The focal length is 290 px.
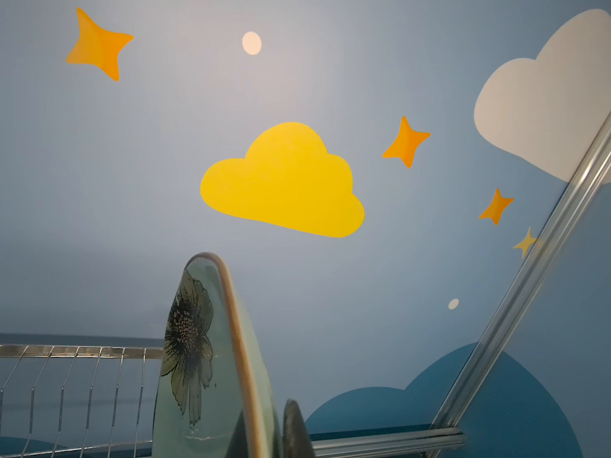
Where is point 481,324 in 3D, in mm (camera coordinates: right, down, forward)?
(402, 211, 724)

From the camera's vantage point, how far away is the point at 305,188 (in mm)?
421

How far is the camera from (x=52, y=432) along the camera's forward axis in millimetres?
366

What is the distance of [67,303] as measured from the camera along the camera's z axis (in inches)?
12.85

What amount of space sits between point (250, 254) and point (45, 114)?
0.912ft

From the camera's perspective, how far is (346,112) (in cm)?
41.0

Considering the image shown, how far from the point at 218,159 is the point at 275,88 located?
0.347 ft

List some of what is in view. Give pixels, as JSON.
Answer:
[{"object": "dish rack", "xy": [15, 368]}, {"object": "pale green plate", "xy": [203, 368]}]

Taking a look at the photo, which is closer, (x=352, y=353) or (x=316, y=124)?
(x=316, y=124)

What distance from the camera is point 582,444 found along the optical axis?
1.936ft

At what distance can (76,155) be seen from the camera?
288 mm

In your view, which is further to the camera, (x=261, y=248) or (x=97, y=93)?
(x=261, y=248)

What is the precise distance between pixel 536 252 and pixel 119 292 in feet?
2.684

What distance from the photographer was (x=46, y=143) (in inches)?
10.79

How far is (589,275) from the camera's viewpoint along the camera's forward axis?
64.7cm

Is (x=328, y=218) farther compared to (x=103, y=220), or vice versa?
(x=328, y=218)

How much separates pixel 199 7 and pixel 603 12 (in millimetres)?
617

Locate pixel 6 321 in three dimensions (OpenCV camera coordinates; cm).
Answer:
(-37.4, 10.6, 30.1)
